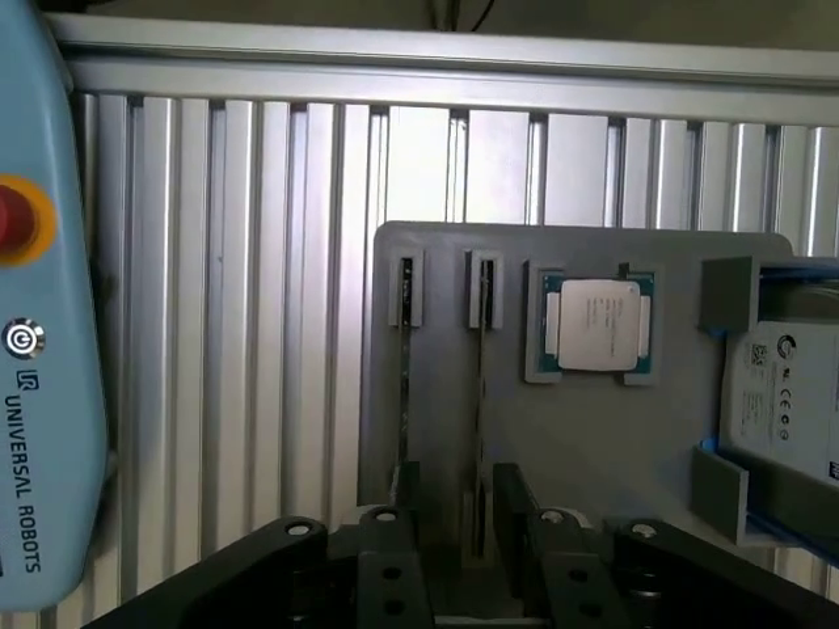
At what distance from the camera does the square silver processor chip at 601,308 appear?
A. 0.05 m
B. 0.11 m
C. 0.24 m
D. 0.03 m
C
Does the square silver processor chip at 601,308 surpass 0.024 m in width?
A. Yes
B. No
A
